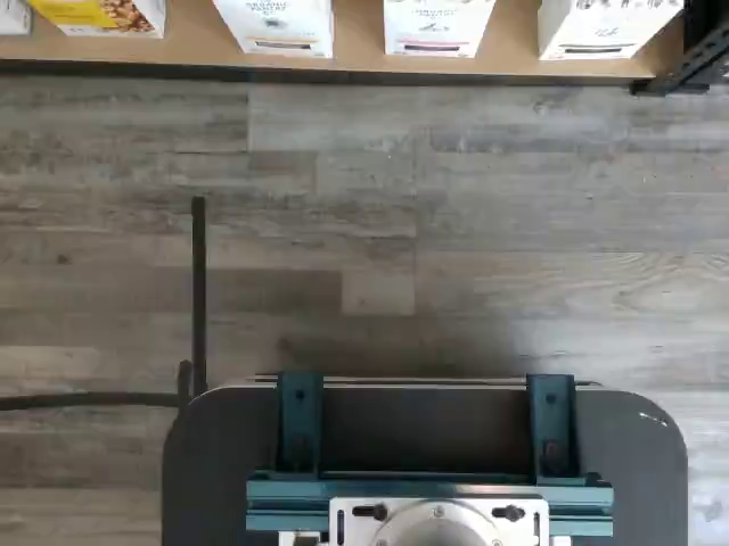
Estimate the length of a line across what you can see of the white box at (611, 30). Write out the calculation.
Real size ≈ 14.9 cm
Opposite edges: (538, 30), (658, 30)
Apparent size = 658 − 538 = 120 px
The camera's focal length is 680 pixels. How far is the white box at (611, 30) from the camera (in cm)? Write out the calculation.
Distance = focal length × real size ÷ apparent size = 680 × 14.9 ÷ 120 = 84.4 cm
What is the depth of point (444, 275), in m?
0.99
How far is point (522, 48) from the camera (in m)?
0.92
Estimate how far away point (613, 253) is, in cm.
98.6
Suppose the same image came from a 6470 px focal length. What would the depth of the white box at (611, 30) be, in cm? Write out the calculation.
Distance = focal length × real size ÷ apparent size = 6470 × 14.9 ÷ 120 = 803.4 cm
